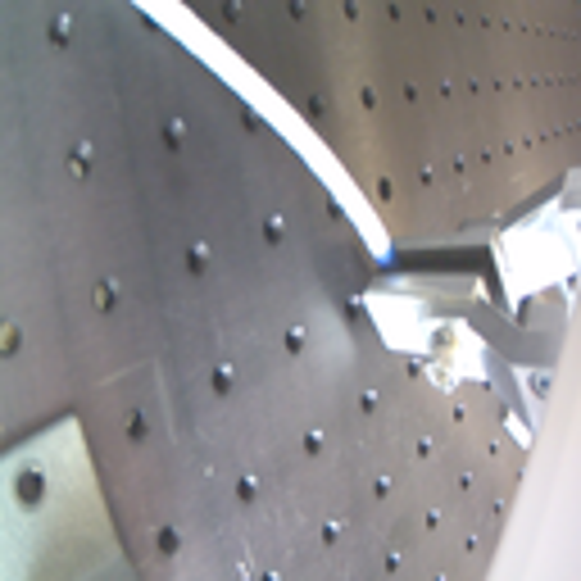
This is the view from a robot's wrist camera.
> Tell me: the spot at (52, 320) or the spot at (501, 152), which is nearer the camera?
the spot at (52, 320)
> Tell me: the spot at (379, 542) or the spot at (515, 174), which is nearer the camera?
the spot at (379, 542)
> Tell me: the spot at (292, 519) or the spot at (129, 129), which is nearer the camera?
the spot at (129, 129)
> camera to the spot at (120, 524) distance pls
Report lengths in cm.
10.6 cm
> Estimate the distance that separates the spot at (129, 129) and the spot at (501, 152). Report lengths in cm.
18.0 cm
